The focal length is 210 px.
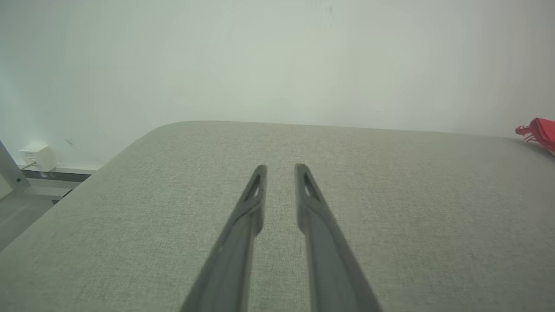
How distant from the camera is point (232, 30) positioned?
0.55 m

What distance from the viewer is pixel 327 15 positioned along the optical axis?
52.2 cm

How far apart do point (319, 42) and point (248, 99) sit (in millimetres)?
248

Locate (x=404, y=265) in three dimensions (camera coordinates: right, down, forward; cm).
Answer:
(12.1, 9.7, 20.0)

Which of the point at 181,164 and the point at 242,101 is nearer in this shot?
the point at 181,164

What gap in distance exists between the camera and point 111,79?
620 millimetres

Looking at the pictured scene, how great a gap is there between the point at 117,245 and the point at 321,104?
1.891 ft

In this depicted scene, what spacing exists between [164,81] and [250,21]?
304 millimetres

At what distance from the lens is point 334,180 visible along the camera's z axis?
29.5cm

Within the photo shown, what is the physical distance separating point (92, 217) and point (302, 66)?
0.56 metres

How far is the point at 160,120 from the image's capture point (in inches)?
26.61

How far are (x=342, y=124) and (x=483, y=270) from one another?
1.703 feet

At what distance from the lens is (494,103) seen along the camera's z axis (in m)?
0.61

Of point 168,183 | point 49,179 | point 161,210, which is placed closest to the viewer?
point 161,210

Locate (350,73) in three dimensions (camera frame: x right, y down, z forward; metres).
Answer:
(0.200, -0.256, 0.588)

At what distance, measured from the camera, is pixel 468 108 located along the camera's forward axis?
0.62 m

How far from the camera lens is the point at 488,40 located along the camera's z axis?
1.740 ft

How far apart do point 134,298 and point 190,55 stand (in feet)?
1.96

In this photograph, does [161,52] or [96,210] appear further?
[161,52]

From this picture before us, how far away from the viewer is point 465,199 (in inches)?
10.63

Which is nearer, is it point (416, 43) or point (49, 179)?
point (416, 43)

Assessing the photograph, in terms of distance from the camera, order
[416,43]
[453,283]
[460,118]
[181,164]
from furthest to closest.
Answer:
1. [460,118]
2. [416,43]
3. [181,164]
4. [453,283]

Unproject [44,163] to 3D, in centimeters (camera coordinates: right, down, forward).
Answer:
(-87.9, -0.5, 74.5)
